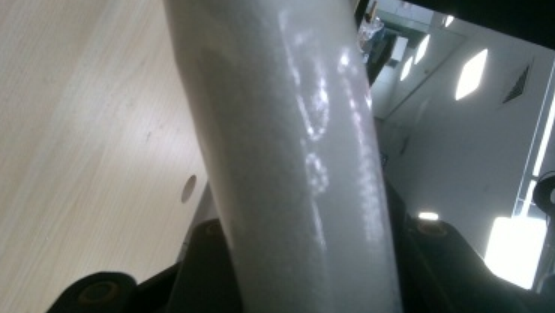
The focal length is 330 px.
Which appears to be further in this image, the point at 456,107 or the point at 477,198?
the point at 456,107

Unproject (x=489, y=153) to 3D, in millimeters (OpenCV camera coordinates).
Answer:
(1770, -26, 2712)

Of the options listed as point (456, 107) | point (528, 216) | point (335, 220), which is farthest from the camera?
point (456, 107)

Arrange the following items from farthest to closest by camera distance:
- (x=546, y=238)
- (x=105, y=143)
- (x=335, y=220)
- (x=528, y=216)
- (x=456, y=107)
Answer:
(x=456, y=107), (x=528, y=216), (x=546, y=238), (x=105, y=143), (x=335, y=220)

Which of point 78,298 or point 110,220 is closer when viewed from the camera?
point 78,298

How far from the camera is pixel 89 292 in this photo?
2.43 inches

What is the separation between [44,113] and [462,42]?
13.564 ft

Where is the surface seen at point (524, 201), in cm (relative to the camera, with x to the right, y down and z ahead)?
(176.3, 32.1, 232.2)

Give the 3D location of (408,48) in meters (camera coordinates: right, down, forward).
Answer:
(1.461, -1.203, 3.620)

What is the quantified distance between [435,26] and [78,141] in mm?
4103

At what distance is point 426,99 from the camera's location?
3.691 meters

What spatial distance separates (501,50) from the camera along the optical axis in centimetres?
300.8

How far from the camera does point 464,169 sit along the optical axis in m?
2.904

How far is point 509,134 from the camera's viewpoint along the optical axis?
261.4 cm

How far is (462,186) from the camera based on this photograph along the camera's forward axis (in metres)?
2.858

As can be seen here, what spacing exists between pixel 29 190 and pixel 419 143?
12.547 ft

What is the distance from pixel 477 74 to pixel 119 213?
364.2 cm

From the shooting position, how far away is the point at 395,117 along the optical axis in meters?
3.738

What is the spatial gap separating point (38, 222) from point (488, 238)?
2.893m

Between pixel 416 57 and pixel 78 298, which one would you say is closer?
pixel 78 298

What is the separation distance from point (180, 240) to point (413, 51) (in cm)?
370.8

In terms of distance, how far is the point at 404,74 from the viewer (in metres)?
3.664

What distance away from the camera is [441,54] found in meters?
3.593
